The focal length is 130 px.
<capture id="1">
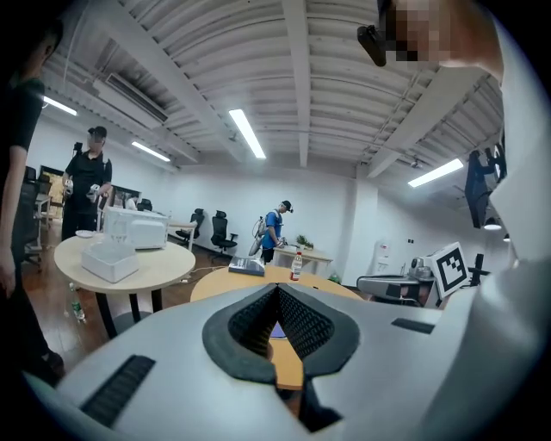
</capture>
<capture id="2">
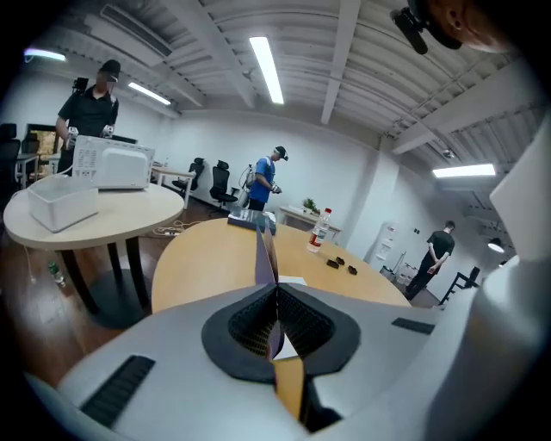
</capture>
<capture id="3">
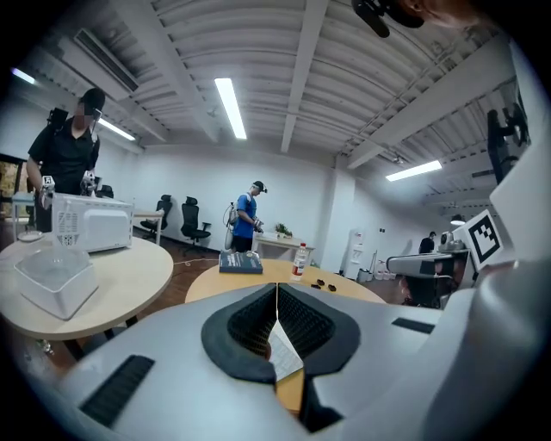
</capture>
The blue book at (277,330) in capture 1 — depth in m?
0.38
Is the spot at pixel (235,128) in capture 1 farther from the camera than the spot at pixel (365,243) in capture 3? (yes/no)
No.
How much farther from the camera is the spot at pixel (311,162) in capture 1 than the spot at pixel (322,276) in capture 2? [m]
2.64
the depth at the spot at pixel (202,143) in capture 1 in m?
3.09
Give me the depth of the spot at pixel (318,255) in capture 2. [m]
0.62
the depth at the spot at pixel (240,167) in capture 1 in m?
3.44
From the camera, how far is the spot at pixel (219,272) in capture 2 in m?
0.29
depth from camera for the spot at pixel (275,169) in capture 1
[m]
3.27
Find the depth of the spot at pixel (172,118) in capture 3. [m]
2.13
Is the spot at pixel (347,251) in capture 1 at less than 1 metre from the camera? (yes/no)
No.
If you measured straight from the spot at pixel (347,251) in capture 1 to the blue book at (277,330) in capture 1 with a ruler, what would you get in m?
2.87
